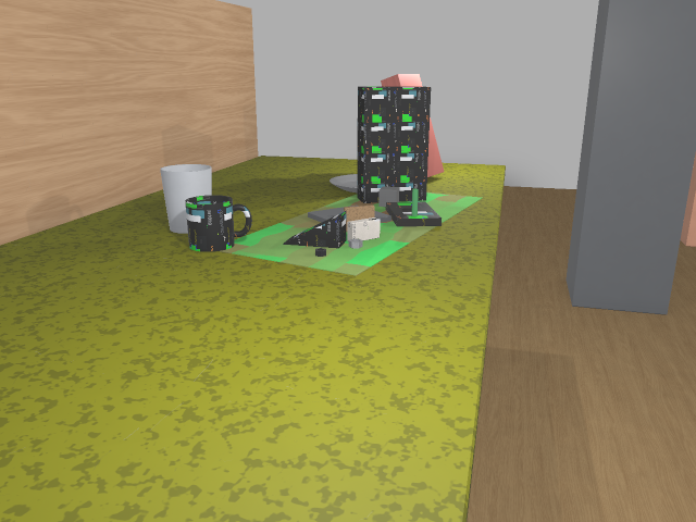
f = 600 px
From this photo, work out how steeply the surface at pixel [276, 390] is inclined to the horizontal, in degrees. 0
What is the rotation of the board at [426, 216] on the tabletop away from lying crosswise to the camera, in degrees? 85
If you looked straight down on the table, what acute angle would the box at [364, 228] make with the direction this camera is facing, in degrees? 56
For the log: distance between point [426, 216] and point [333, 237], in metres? 0.22
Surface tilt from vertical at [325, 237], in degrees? 0
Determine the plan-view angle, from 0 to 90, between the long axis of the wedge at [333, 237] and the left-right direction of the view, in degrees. 14
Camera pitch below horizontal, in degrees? 18
